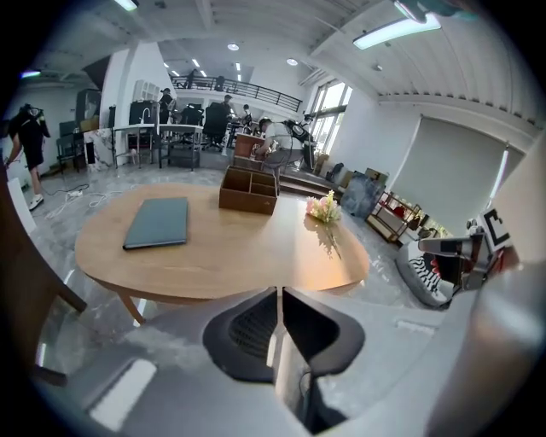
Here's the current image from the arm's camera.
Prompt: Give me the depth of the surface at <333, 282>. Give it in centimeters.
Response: 28.0

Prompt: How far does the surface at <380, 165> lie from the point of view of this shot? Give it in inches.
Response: 83.3

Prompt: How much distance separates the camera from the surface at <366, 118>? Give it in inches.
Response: 89.1

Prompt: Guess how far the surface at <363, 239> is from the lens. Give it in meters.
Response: 1.546

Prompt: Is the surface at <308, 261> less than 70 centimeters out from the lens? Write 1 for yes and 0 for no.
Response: 1

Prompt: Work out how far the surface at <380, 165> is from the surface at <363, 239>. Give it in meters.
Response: 1.806

